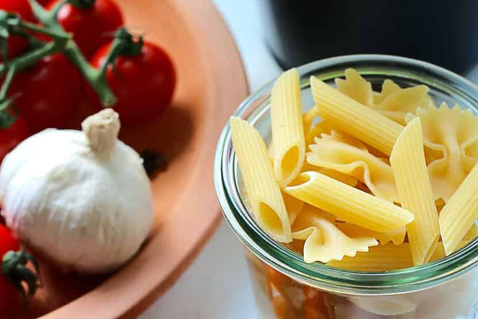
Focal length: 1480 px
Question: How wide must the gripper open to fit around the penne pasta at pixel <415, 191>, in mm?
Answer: 11

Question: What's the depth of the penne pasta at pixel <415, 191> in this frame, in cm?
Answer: 48.7

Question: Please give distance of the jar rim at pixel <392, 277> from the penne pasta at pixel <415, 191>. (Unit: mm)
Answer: 32

